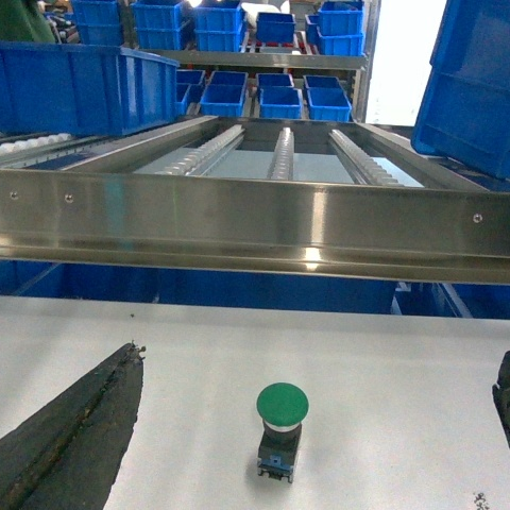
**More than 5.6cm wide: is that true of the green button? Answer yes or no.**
no

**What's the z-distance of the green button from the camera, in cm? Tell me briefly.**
The depth is 30.8cm.

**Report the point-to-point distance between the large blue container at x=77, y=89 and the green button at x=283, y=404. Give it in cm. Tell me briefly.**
Approximately 83.3cm.

